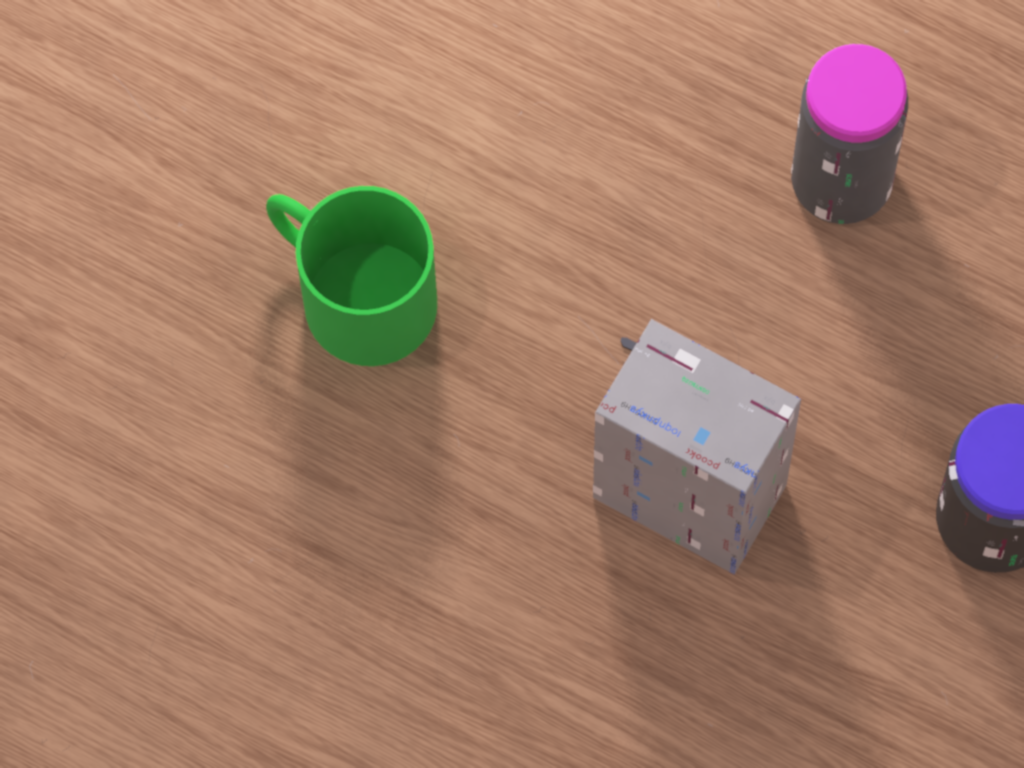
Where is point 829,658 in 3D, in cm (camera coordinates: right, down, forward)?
(19.5, 16.9, 260.3)

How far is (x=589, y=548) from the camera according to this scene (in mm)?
2628

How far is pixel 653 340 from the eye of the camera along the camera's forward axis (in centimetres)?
249.5

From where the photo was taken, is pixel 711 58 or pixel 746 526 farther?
pixel 711 58

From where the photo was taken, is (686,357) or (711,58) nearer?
(686,357)

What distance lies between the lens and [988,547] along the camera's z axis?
2568mm

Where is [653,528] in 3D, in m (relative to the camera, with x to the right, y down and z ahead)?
(0.088, 0.090, 2.626)

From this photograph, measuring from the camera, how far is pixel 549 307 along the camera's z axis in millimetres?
2680

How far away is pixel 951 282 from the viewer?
2.683m

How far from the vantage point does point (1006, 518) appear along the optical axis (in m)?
2.518

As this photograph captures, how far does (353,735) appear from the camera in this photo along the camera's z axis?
2591mm

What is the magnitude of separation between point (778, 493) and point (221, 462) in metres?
0.349

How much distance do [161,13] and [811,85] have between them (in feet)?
1.485

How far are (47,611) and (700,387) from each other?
0.442 meters

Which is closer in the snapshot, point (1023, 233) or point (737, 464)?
point (737, 464)

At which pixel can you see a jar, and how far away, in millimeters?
(849, 134), 2558 millimeters

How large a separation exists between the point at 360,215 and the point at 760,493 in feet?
1.044

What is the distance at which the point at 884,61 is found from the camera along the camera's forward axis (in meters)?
2.571
